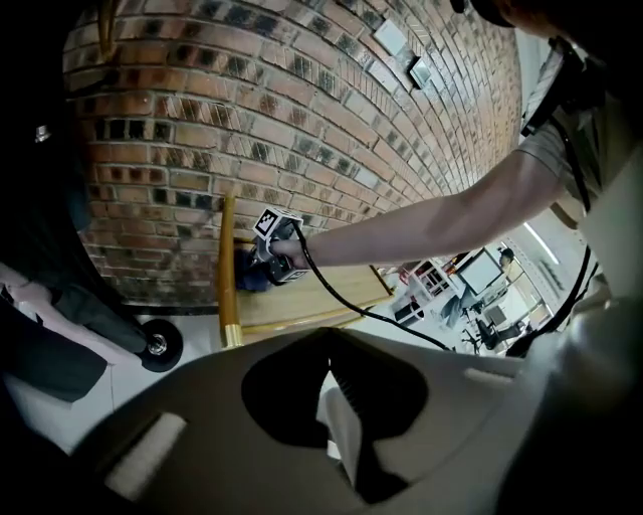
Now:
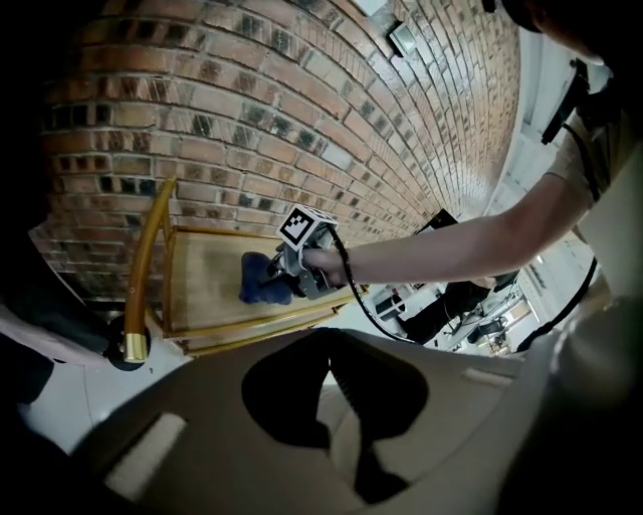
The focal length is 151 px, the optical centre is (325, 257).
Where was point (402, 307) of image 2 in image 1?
[421, 313]
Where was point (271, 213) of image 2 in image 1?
[310, 227]
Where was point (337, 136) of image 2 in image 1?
[367, 161]
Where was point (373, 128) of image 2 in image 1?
[396, 152]
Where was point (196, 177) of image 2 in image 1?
[251, 196]
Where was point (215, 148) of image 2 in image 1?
[269, 172]
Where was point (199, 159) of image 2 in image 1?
[255, 180]
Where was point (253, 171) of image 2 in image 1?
[299, 192]
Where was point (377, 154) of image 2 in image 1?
[398, 174]
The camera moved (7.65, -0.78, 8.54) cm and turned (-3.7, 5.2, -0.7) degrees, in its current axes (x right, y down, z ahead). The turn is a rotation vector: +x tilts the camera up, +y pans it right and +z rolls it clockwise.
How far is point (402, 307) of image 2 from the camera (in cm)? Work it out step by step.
In image 1: (421, 313)
Lens distortion: too large to triangulate
Depth by eye: about 151.6 cm
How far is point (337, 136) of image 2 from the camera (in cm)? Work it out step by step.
In image 1: (367, 161)
Lens distortion: too large to triangulate
Depth by eye: about 38.3 cm
